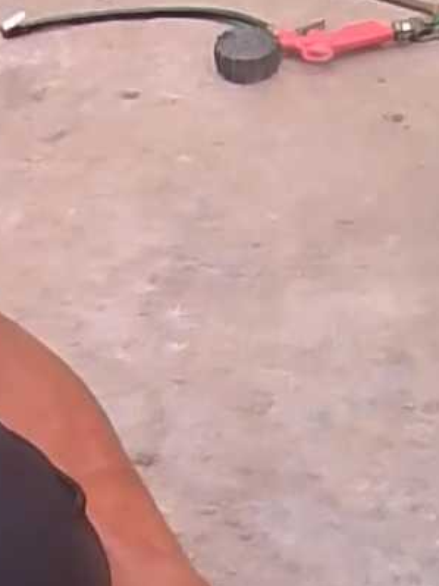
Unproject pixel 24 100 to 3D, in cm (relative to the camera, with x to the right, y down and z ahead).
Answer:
(-22.5, -22.3, 103.6)

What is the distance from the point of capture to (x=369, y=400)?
68.2 cm

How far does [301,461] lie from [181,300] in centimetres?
20.0

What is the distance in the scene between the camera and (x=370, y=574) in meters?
0.586

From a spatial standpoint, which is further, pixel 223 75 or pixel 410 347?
pixel 223 75

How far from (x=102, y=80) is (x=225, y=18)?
17.7cm

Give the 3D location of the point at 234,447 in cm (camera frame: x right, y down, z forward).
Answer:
(1.2, 11.8, 67.0)

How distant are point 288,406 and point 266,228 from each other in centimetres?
20.5

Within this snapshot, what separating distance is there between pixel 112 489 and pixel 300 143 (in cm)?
62.6

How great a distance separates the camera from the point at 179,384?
717mm

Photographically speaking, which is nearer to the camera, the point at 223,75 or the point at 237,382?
the point at 237,382

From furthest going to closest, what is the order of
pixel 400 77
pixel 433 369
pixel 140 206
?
pixel 400 77
pixel 140 206
pixel 433 369

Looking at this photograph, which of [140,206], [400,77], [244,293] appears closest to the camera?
[244,293]

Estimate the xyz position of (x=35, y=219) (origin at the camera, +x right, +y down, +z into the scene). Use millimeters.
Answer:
(-177, -71, 868)

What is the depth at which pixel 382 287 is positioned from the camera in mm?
760

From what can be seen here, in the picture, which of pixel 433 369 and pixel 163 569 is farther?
pixel 433 369

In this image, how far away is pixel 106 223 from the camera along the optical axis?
2.806ft

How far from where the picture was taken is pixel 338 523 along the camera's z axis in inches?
24.20

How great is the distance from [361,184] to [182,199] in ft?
0.582

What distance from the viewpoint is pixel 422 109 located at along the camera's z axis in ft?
3.058

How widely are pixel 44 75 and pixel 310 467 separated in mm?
622

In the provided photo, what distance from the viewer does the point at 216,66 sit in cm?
100.8

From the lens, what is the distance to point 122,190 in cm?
90.0
